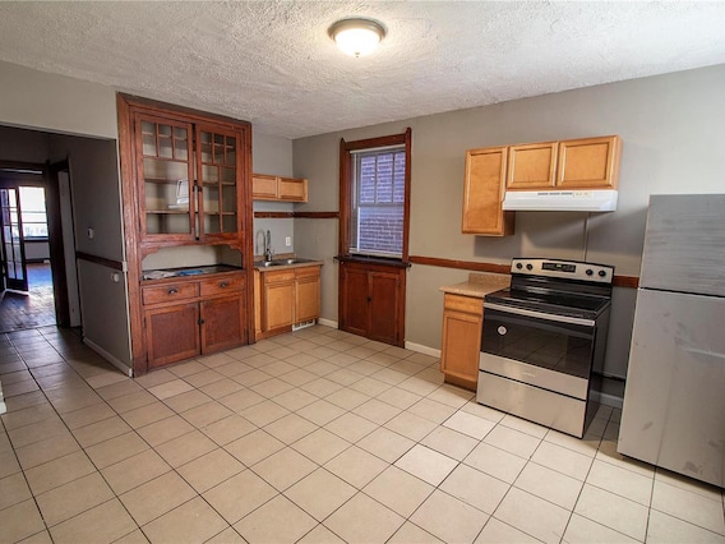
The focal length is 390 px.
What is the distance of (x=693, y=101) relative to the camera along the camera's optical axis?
8.78 ft

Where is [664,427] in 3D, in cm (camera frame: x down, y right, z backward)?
(90, 175, -230)

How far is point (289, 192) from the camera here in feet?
16.2

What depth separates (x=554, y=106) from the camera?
10.6 ft

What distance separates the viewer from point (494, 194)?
126 inches

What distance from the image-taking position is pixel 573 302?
289 centimetres

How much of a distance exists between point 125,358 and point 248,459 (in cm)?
192

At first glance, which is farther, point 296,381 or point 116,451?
point 296,381

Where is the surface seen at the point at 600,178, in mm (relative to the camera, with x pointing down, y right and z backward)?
(-647, 1641, -2728)

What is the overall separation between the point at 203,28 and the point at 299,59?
2.05ft

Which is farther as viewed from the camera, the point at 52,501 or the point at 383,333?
the point at 383,333

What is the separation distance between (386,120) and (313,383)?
2.82 meters

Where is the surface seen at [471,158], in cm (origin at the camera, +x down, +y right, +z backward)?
(-95, 92, -330)

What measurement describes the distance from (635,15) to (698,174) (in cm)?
129

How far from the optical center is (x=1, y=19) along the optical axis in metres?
2.04

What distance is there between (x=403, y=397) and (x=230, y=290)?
2160mm

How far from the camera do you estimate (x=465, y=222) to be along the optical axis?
11.2ft

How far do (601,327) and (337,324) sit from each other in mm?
3024

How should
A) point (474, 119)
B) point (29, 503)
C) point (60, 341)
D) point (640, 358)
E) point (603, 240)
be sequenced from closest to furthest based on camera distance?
point (29, 503) → point (640, 358) → point (603, 240) → point (474, 119) → point (60, 341)

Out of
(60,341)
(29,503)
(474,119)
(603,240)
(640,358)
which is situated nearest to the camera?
(29,503)

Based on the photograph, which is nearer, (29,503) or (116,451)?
(29,503)

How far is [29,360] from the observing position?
12.3ft

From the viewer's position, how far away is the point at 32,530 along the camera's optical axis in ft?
5.84
